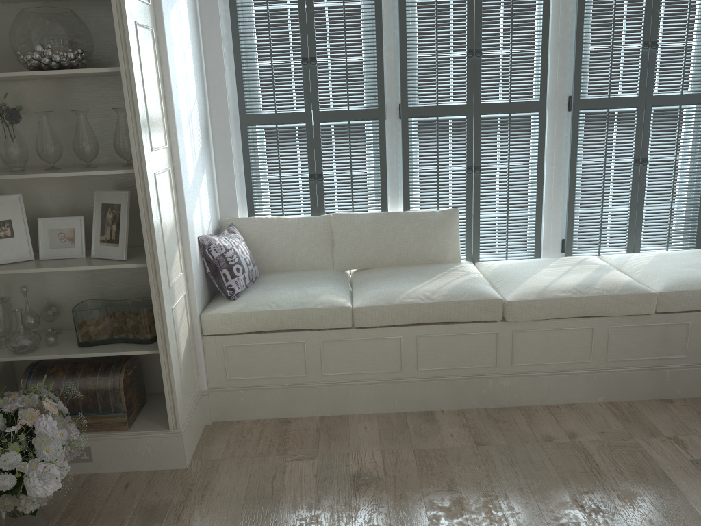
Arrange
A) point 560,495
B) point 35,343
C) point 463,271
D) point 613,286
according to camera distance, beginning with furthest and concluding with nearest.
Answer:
1. point 463,271
2. point 613,286
3. point 35,343
4. point 560,495

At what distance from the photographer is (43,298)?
3.02 metres

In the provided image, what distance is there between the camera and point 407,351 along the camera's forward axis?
3182 mm

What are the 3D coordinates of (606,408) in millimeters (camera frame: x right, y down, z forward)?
(1351, 769, 3207)

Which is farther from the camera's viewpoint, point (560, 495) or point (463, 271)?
point (463, 271)

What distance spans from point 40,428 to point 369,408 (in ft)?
5.28

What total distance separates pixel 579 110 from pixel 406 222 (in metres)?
1.22

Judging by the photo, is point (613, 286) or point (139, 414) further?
point (613, 286)

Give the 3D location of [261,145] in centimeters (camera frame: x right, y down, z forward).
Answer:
(-53, -70, 363)

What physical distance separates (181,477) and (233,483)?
0.25m

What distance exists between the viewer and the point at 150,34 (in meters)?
2.63

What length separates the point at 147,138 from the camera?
2.52m

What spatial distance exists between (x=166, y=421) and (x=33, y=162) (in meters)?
1.37

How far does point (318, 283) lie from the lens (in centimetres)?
340

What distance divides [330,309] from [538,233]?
1513 mm

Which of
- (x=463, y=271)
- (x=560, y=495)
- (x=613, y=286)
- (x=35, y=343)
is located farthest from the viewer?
(x=463, y=271)

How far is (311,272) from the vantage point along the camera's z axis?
11.8 ft

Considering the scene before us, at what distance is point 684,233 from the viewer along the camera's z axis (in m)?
3.81

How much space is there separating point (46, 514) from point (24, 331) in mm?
808

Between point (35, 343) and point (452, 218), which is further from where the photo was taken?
point (452, 218)

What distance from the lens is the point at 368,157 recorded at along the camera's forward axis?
3.66 m

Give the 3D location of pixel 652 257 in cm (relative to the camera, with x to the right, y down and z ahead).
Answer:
(180, -3, 362)

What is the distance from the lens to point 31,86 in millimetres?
2764
